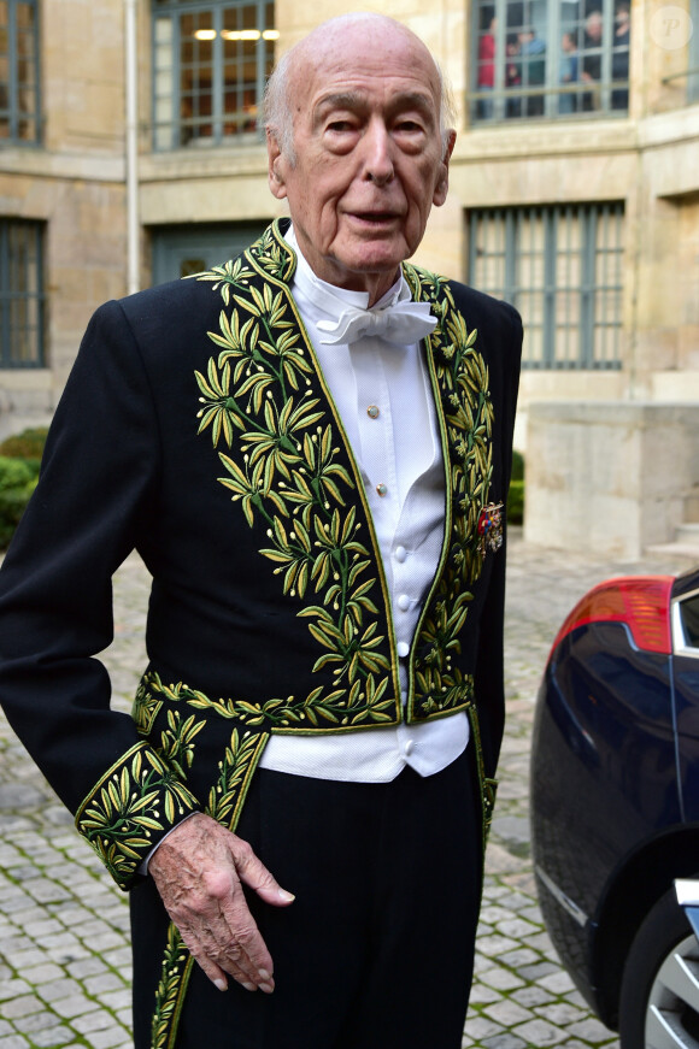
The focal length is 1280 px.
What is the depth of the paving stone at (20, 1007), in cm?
363.5
